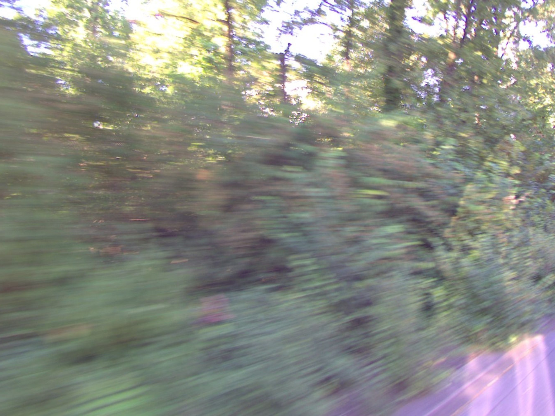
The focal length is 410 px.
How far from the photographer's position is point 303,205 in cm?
335

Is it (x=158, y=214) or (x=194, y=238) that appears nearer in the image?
(x=158, y=214)

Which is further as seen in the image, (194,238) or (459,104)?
(459,104)

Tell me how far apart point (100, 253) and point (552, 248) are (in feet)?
21.4

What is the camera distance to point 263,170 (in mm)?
3750

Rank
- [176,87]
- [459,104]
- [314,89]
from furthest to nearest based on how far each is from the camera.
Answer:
[459,104] → [314,89] → [176,87]

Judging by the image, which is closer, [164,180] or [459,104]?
[164,180]

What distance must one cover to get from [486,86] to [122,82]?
10.5m

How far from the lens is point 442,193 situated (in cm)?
498

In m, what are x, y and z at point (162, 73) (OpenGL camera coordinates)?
(-1.06, 1.18, -3.71)

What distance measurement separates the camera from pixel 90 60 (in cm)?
317

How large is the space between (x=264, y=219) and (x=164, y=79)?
156 cm

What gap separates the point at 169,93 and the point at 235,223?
1189mm

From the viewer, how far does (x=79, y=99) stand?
10.8ft

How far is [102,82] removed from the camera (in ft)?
11.4

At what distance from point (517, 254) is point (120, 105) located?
514 cm

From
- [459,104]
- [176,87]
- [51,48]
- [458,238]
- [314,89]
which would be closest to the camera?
[51,48]

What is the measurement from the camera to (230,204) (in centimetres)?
391

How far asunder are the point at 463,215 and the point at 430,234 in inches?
36.6

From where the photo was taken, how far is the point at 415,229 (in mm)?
4751

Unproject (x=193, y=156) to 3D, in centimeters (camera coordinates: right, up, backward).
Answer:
(-81, 48, -395)

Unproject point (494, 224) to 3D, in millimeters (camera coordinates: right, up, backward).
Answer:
(2535, -186, -4760)

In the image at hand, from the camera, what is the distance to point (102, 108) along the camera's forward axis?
372 cm
